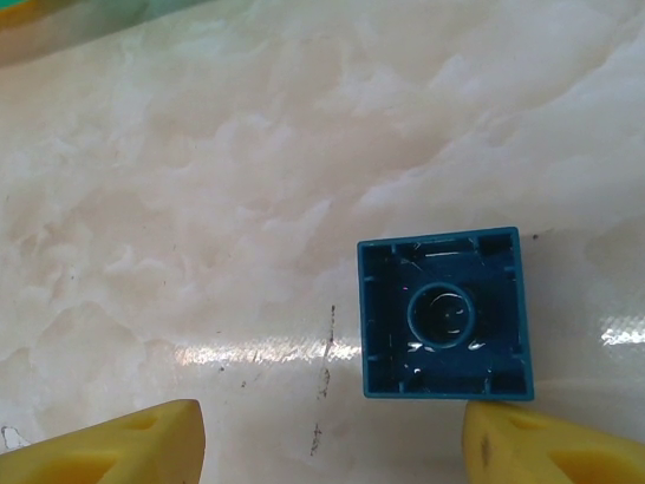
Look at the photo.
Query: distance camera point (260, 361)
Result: 127 millimeters
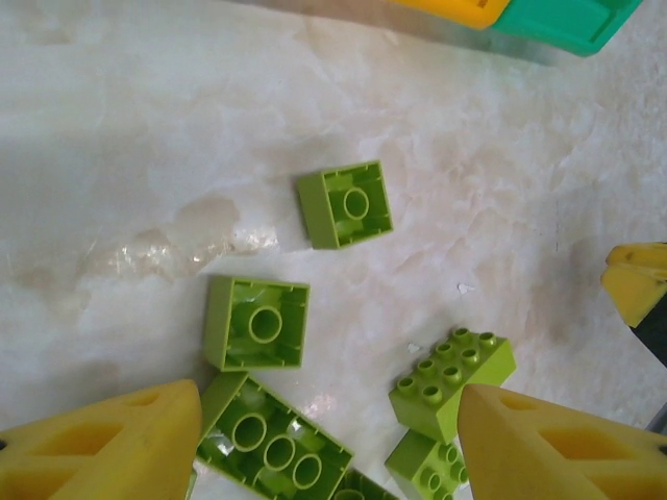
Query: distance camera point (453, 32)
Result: 239 millimeters
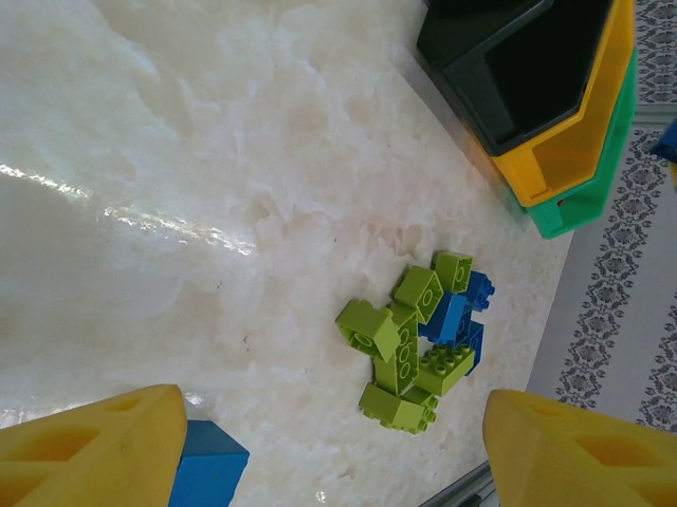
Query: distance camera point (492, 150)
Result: 325 millimeters
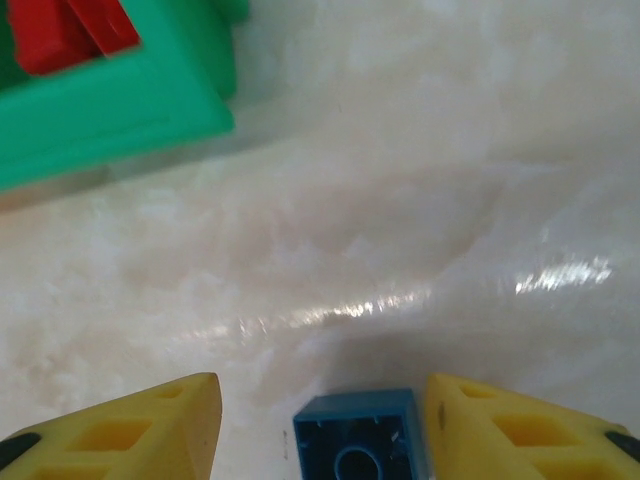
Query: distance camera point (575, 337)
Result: 108 millimeters
